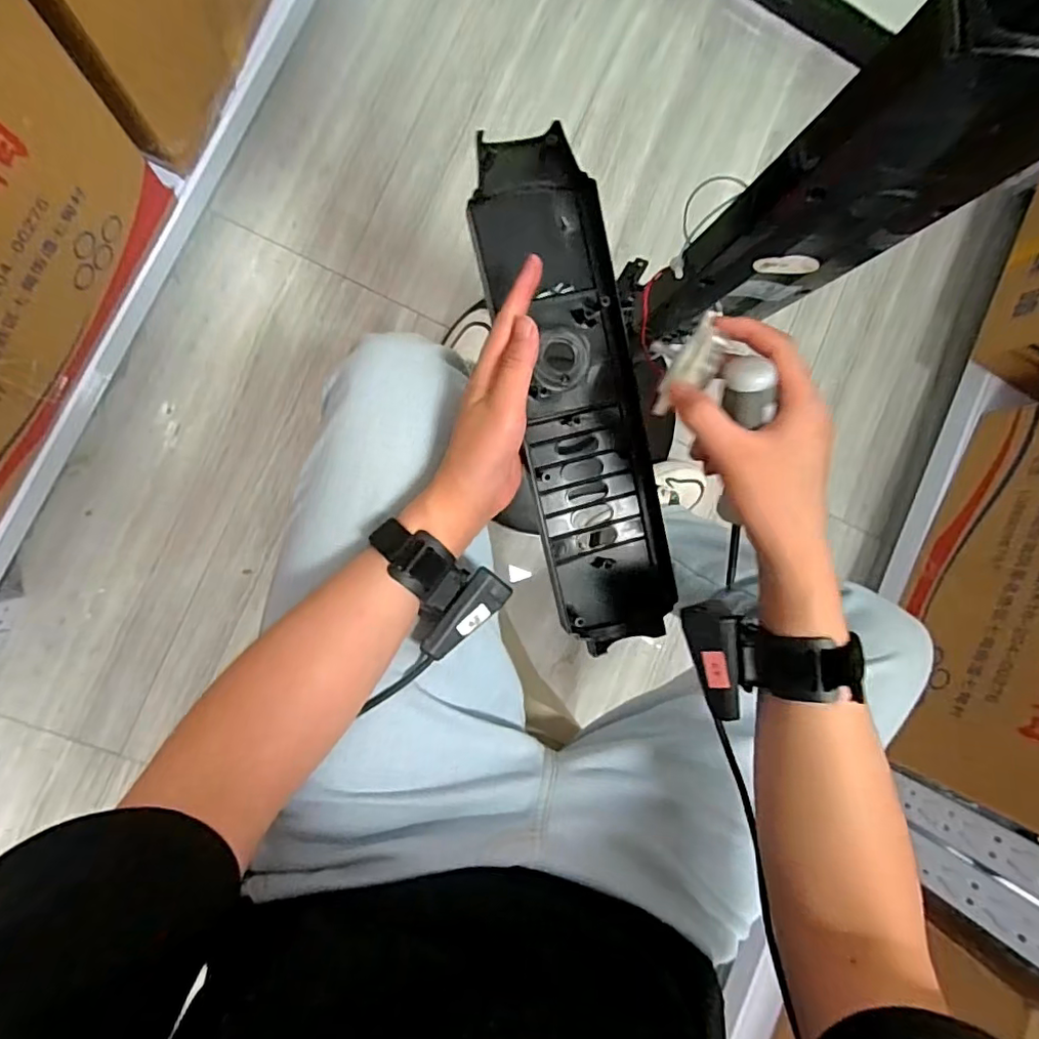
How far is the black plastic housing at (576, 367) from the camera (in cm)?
44.4
